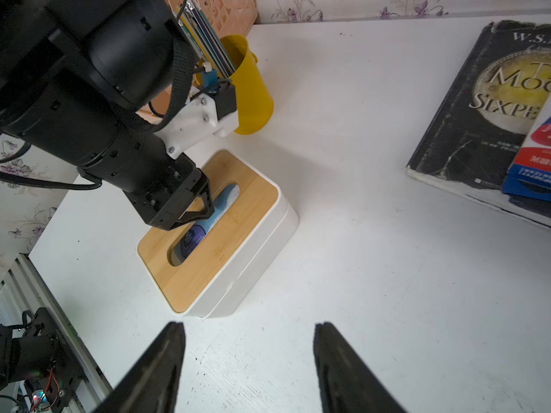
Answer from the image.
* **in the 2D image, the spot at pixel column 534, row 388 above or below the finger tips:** below
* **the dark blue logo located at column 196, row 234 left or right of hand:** left
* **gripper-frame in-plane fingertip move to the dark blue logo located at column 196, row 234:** left: 60 mm, down: 76 mm
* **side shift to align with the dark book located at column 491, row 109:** right: 286 mm
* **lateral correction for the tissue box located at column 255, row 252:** right
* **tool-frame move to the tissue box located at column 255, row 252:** right: 12 mm, down: 95 mm, forward: 169 mm
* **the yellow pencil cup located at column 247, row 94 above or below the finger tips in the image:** above
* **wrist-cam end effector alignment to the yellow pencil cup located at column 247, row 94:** right: 2 mm, up: 57 mm
